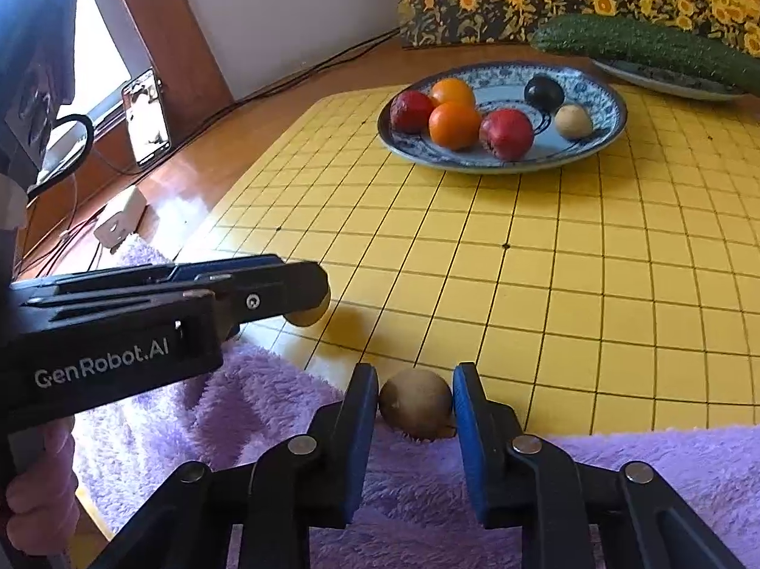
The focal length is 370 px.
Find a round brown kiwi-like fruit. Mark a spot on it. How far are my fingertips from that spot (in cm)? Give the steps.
Where the fingertips would meet: at (421, 379), depth ≈ 12.9 cm
Round brown kiwi-like fruit: at (414, 397), depth ≈ 11.0 cm
Forward = object depth - fingertip depth = 11.0 - 12.9 = -1.9 cm
Right of the fingertips ≈ -0.2 cm
Down from the fingertips ≈ 0.0 cm
Distance = √(forward² + right² + down²) = √((-1.9)² + (-0.2)² + 0.0²) = 1.9 cm
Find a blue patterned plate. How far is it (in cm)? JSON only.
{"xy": [499, 82], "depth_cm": 28.5}
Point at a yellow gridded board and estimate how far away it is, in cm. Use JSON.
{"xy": [667, 279], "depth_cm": 14.1}
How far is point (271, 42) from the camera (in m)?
0.470
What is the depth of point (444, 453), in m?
0.103
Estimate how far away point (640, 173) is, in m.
0.188
